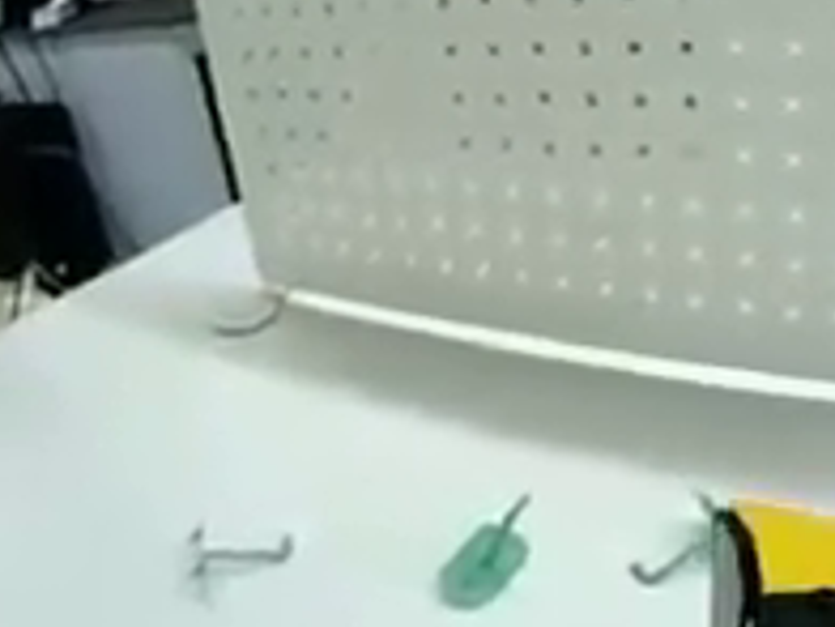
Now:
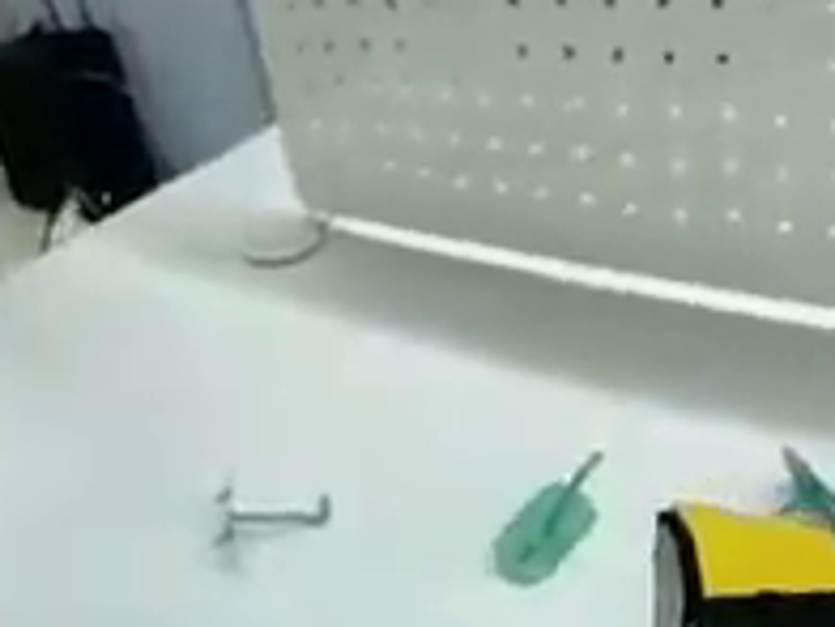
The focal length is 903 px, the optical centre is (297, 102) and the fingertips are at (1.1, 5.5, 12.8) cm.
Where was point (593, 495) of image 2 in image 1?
[524, 533]
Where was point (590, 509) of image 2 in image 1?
[522, 544]
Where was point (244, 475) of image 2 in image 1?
[214, 518]
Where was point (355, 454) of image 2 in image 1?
[313, 500]
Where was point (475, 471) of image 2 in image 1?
[421, 513]
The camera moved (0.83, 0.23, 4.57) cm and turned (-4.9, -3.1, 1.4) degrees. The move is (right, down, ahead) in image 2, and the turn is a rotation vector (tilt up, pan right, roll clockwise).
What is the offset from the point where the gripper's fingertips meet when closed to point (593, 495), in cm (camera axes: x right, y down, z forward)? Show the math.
Match in image 1: (524, 533)
Lens distortion: too large to triangulate
Depth ≈ 30.8 cm
Right of the camera ≈ 11.3 cm
Down from the camera ≈ 15.0 cm
Offset = (right, down, depth) - fingertips = (11.3, 15.0, 30.8) - (1.1, 5.5, 12.8) = (10.2, 9.5, 18.0) cm
Between the fingers? no
